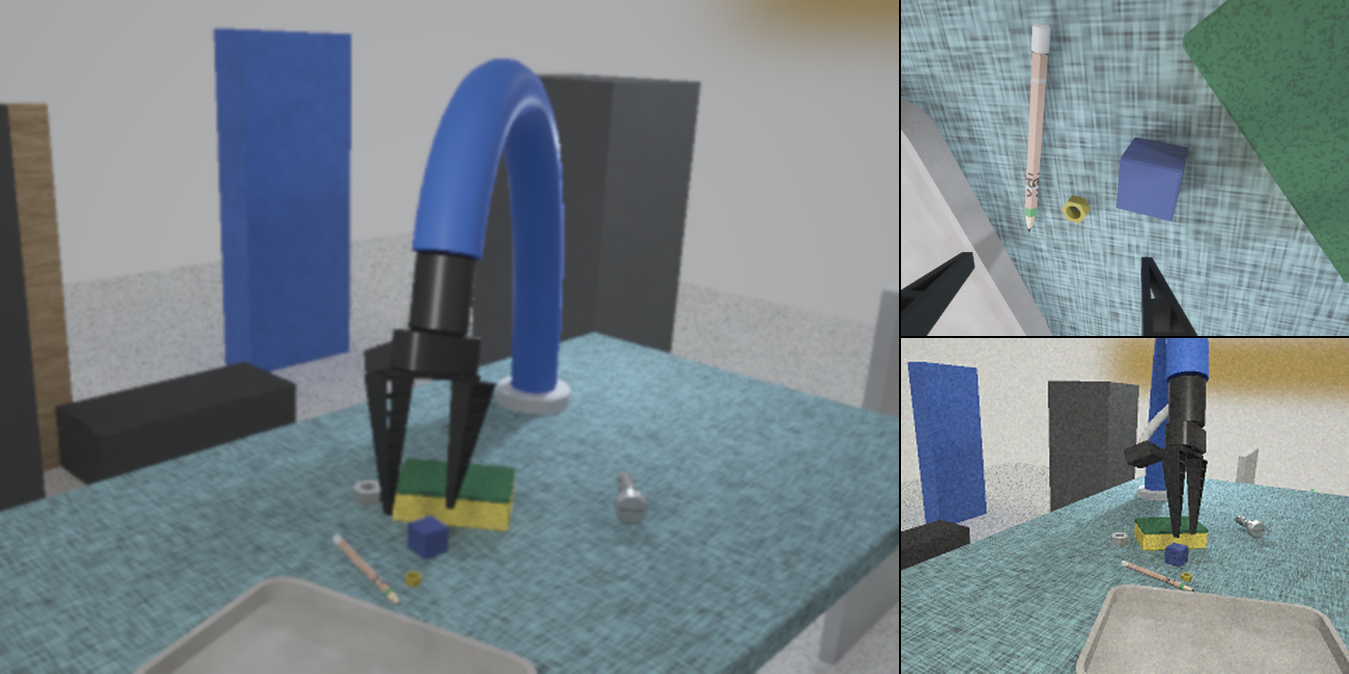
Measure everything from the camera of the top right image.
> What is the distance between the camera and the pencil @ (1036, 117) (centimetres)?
about 15.1 cm
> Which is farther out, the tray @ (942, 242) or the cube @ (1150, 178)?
the tray
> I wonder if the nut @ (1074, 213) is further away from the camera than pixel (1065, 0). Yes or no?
yes
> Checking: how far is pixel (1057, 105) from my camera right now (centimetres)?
about 15.3 cm
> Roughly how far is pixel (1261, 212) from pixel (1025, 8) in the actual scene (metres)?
about 0.140 m
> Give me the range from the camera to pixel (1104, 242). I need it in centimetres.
about 18.4 cm
